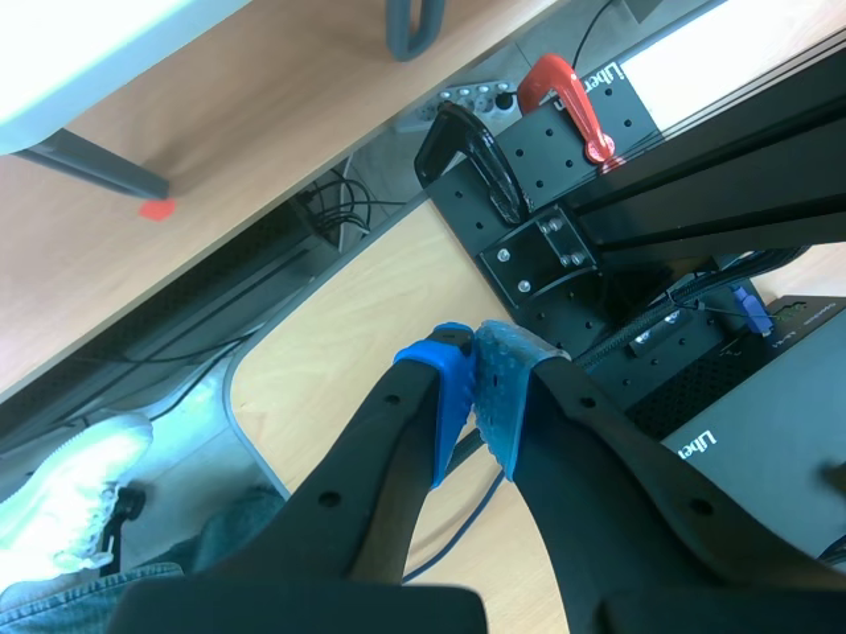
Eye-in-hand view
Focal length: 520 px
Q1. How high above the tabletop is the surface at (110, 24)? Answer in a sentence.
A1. Its height is 22.0 cm.

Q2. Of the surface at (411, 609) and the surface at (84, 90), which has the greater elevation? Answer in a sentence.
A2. The surface at (411, 609) is higher.

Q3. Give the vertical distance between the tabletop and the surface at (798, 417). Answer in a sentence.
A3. It's 7.6 cm up.

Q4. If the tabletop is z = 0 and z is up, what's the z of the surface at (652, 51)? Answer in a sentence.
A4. Its height is 0.0 cm.

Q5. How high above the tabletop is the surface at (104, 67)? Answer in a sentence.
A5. Its height is 21.2 cm.

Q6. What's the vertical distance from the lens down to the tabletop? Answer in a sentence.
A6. The camera is at 43.0 cm.

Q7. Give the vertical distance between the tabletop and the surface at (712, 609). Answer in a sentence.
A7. It's 38.6 cm up.

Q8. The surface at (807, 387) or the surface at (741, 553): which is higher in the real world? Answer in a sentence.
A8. It's the surface at (741, 553).

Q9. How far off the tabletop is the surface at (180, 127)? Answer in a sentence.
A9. It's 0.0 cm up.

